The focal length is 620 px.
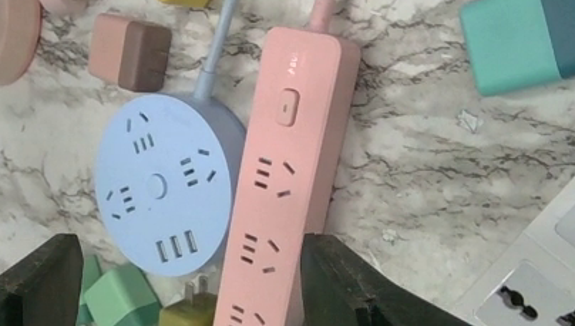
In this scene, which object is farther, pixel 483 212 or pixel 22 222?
pixel 22 222

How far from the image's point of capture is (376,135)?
317mm

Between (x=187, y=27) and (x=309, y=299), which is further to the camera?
(x=187, y=27)

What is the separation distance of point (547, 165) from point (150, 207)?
212mm

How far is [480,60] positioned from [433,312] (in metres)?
0.19

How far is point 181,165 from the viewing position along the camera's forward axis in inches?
13.61

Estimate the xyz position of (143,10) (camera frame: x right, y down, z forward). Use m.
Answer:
(-0.093, -0.097, 0.388)

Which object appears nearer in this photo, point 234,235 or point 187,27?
point 234,235

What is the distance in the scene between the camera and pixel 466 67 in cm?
29.1

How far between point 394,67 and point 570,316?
0.13m

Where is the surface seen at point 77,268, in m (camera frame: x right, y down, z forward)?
(-0.049, 0.024, 0.139)

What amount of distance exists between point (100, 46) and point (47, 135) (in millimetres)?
111

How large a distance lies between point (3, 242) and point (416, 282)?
35.0cm

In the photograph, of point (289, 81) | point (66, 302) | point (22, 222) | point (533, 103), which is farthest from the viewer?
point (22, 222)

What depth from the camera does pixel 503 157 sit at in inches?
11.29

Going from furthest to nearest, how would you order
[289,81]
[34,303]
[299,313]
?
[299,313], [289,81], [34,303]

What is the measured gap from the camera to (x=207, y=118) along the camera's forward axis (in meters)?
0.34

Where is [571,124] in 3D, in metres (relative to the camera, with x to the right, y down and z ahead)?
(0.118, -0.016, 0.272)

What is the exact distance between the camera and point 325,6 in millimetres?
306

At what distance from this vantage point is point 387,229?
1.043 ft

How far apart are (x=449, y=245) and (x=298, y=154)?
0.08m

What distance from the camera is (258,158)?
320 millimetres

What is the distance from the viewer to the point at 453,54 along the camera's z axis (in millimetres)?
294
